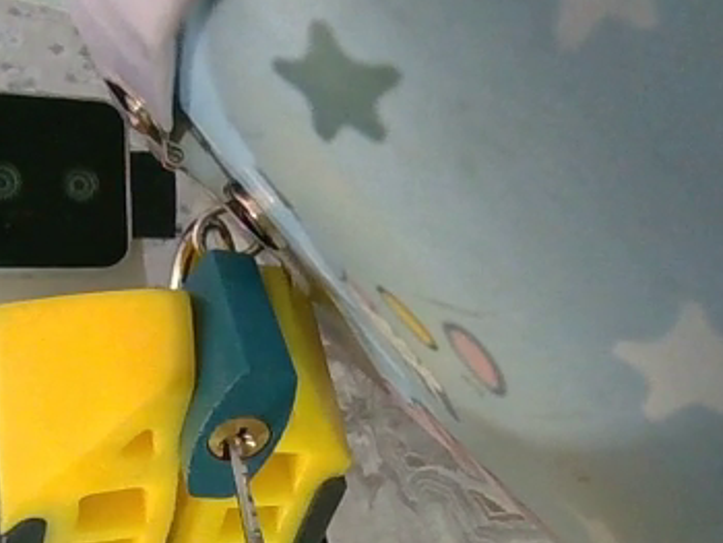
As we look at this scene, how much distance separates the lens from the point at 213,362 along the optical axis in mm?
102

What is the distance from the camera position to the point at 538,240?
0.05m

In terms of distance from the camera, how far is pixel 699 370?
4.5 centimetres

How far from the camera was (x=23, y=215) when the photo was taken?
181mm

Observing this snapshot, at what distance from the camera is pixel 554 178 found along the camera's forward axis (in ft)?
0.14

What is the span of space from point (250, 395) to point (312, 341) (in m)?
0.03

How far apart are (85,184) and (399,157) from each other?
158 mm

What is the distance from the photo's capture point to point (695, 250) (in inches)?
1.66

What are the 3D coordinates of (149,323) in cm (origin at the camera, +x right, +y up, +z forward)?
(-2.8, -0.7, 10.6)

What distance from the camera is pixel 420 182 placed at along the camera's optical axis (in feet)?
0.16

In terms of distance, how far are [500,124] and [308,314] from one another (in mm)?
81

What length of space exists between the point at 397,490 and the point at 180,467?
0.754ft

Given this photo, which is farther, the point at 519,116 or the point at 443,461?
the point at 443,461

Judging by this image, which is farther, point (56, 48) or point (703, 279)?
point (56, 48)

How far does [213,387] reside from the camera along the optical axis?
3.94 inches

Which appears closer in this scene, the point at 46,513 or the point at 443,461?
the point at 46,513

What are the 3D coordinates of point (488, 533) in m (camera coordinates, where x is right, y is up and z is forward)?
(0.042, -0.088, 0.272)
